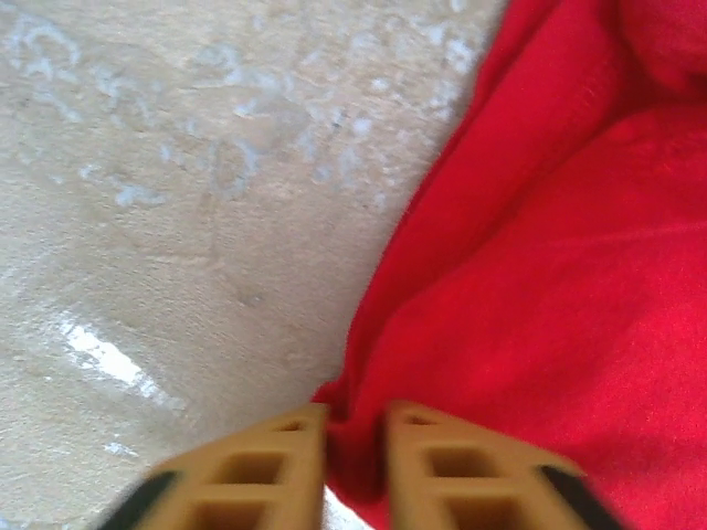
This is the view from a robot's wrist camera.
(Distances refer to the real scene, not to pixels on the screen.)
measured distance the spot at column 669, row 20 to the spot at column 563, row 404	8.3 centimetres.
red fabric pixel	column 530, row 277
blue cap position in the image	No blue cap in view.
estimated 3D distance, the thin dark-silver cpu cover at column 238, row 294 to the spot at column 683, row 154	No thin dark-silver cpu cover visible.
